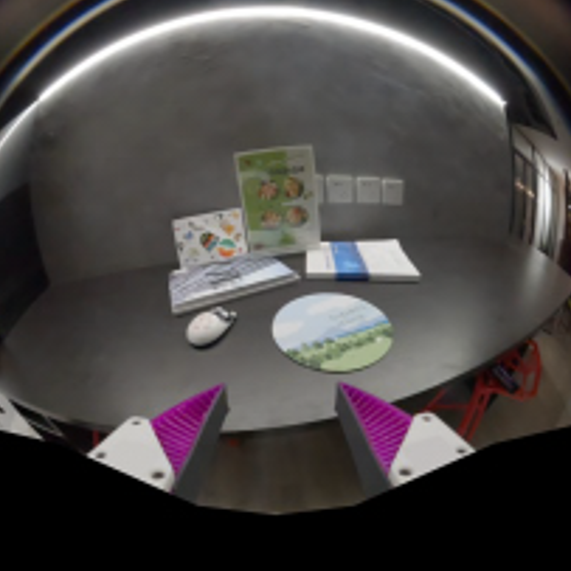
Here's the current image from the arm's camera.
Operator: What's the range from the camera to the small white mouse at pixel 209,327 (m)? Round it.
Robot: 0.40 metres.
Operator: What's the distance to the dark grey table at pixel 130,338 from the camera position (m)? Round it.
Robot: 0.41 metres.
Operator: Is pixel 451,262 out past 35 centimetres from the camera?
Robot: Yes.
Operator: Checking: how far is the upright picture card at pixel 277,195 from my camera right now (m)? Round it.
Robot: 0.66 metres.
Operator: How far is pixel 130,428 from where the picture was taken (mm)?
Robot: 81 millimetres.
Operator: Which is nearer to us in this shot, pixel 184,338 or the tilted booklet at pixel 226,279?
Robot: Pixel 184,338.
